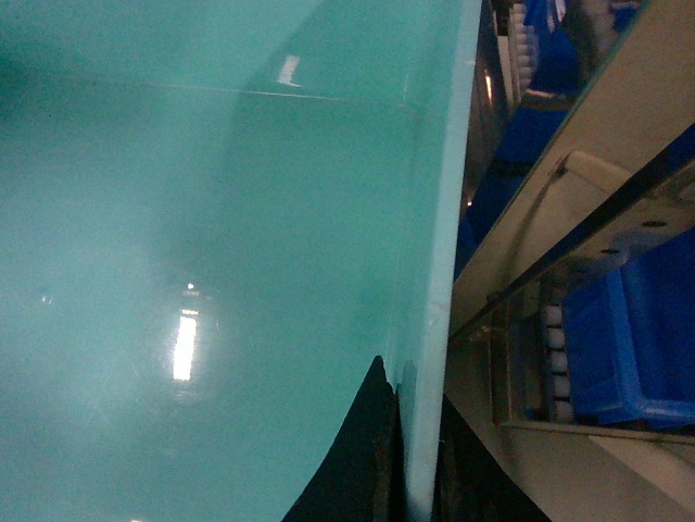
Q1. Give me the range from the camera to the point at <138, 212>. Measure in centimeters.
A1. around 18.8 cm

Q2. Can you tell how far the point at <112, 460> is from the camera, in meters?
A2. around 0.160 m

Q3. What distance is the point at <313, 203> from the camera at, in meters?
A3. around 0.187 m

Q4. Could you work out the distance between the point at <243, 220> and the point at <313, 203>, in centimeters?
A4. around 3.0 cm

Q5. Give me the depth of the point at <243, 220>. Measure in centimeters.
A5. around 18.6 cm

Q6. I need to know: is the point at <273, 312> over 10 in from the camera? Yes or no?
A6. no

